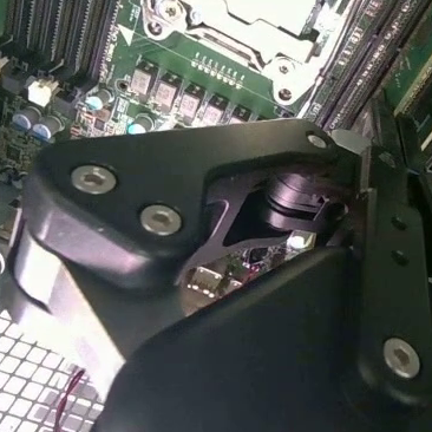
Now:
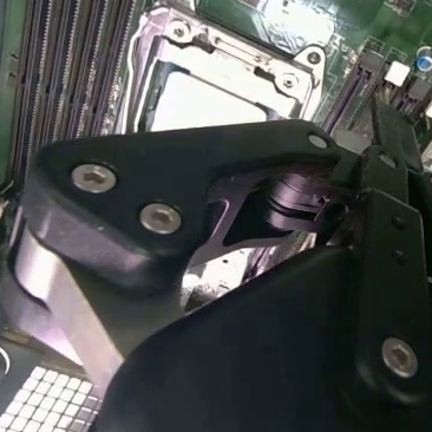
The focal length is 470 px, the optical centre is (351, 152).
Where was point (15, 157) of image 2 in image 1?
[17, 3]
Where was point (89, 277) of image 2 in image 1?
on the gripper
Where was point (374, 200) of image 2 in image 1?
on the gripper
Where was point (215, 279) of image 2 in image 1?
hidden
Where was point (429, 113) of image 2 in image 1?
out of view
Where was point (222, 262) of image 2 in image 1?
hidden
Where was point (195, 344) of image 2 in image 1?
on the gripper
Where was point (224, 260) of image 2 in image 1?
hidden
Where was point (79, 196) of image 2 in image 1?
on the gripper
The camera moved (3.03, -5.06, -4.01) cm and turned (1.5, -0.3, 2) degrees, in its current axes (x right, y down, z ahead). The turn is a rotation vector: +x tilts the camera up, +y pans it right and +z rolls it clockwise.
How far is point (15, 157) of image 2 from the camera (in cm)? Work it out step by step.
Same point in image 1: (17, 3)
Lens distortion: too large to triangulate
Depth by eye ≈ 22.0 cm
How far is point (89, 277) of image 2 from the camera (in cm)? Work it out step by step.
Same point in image 1: it moves with the camera, so can't triangulate
Depth by eye ≈ 6.8 cm
